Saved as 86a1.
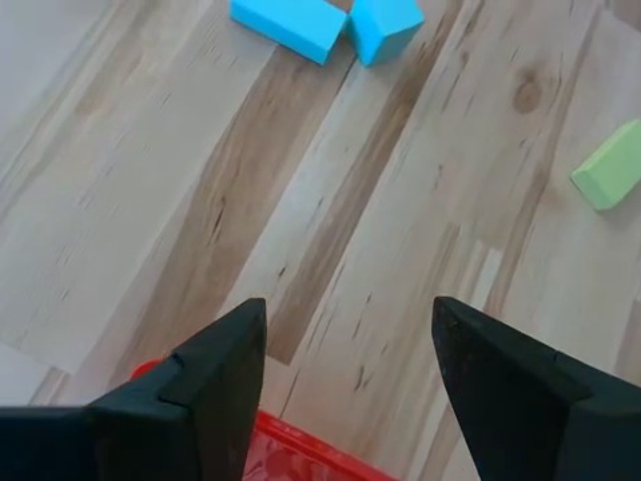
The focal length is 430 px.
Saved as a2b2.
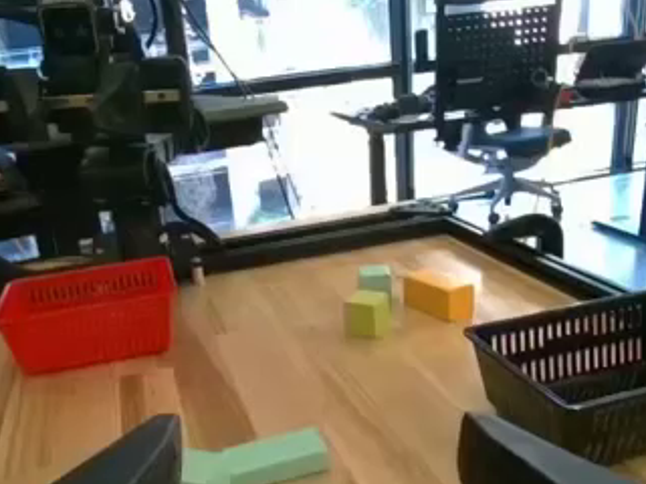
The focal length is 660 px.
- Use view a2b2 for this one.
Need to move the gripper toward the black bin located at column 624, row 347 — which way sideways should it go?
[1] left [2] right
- [2]
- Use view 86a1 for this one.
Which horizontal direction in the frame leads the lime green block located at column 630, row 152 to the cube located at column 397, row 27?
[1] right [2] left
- [2]
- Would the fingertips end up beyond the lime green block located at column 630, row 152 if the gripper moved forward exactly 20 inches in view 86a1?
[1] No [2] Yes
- [2]
